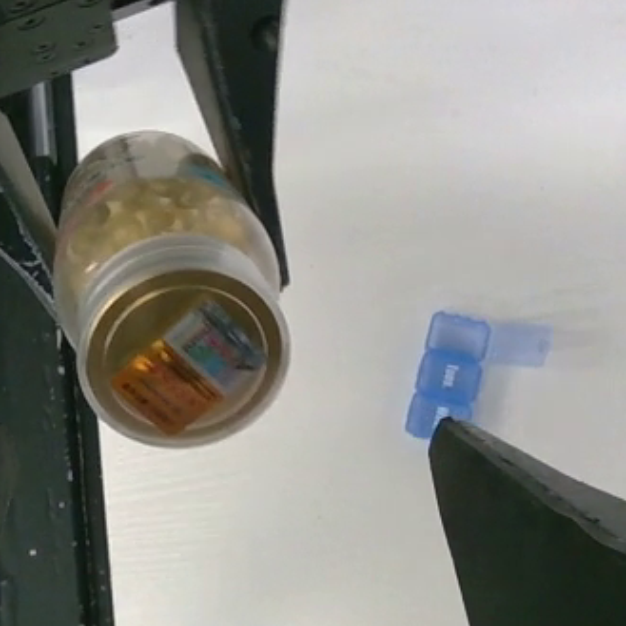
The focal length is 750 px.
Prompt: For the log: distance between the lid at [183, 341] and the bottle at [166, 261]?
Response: 0.015 meters

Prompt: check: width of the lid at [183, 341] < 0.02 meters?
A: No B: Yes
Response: A: No

